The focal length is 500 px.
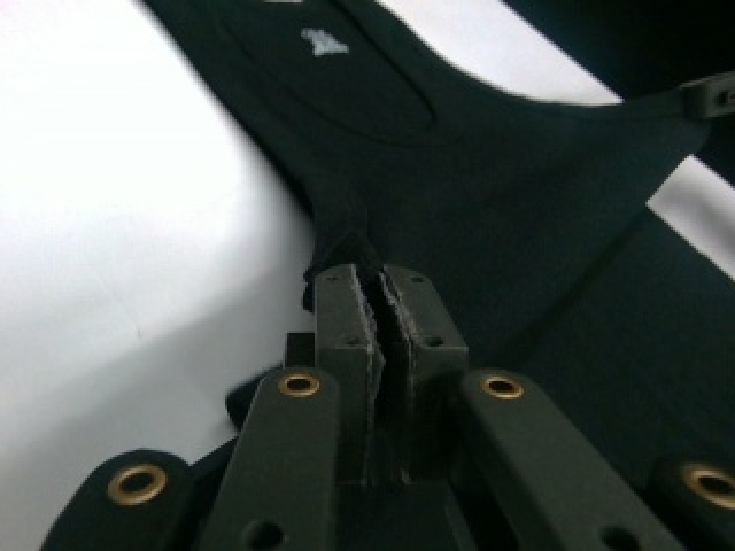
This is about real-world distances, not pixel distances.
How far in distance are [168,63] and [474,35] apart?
0.35m

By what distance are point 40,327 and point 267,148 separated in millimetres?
125

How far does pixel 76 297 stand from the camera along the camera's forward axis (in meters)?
0.14

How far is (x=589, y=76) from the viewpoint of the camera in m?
0.57

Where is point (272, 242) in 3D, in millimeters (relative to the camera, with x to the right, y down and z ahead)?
(-37, -13, 189)

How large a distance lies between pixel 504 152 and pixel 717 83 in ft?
0.55

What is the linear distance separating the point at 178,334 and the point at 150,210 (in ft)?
0.17

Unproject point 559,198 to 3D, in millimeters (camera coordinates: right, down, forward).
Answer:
(104, -42, 283)

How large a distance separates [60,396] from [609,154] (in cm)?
32.4

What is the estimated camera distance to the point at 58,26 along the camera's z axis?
0.21 m

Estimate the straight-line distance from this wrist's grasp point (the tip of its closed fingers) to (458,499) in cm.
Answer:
4.9

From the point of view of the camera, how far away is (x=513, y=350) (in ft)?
0.71

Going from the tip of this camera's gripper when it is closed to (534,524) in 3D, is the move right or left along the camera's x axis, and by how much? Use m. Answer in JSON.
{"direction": "right", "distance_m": 0.017}

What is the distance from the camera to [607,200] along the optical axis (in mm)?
302

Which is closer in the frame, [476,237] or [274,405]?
[274,405]

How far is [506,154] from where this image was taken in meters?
0.29

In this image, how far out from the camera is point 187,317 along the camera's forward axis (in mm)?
151

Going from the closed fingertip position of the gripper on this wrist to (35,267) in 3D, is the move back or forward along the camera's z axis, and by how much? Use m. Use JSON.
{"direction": "forward", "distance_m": 0.023}

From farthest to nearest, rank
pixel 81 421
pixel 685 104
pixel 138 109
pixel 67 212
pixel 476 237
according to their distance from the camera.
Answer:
pixel 685 104
pixel 476 237
pixel 138 109
pixel 67 212
pixel 81 421

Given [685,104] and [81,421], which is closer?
[81,421]

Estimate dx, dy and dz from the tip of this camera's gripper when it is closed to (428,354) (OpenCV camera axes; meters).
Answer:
(0.010, 0.005, -0.034)

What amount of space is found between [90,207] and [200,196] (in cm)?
4.0

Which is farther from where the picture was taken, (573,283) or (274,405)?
(573,283)

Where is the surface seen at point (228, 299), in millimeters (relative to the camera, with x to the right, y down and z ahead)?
(-47, 8, 163)

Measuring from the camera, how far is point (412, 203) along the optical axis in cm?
23.5

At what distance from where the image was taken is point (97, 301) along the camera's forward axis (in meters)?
0.14

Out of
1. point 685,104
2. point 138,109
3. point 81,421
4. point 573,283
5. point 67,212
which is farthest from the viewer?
point 685,104
